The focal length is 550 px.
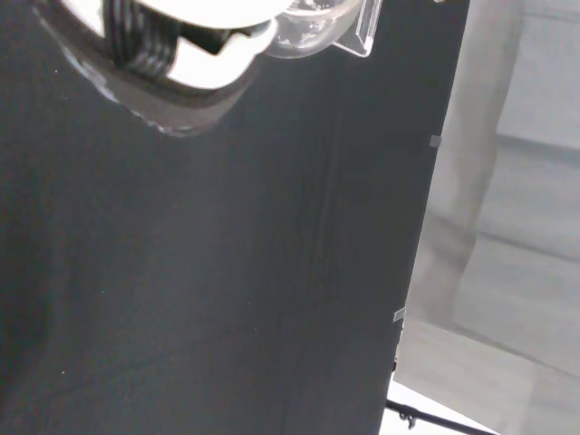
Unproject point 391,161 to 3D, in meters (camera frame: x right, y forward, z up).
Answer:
(0.137, 0.760, 0.078)

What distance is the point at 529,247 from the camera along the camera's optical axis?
1.07m

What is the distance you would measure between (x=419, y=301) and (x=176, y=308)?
2.650ft

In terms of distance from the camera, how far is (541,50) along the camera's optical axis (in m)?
1.03

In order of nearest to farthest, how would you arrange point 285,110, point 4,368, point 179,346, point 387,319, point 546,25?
point 4,368 → point 179,346 → point 285,110 → point 387,319 → point 546,25

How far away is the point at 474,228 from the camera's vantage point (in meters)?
1.12

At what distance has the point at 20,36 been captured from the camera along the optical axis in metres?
0.32

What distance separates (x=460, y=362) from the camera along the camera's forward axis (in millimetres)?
1206

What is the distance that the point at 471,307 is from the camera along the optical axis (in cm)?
113.5

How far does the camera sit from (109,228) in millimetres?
406

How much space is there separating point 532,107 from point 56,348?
3.092 ft

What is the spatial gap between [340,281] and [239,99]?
1.065 feet

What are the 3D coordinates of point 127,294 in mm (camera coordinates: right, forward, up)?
(-129, 435, -59)

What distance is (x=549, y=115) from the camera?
1.03m

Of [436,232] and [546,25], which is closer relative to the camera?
[546,25]

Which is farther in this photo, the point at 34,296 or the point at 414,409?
the point at 414,409

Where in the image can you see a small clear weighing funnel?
(319, 26)

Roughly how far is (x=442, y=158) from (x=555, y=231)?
254 mm
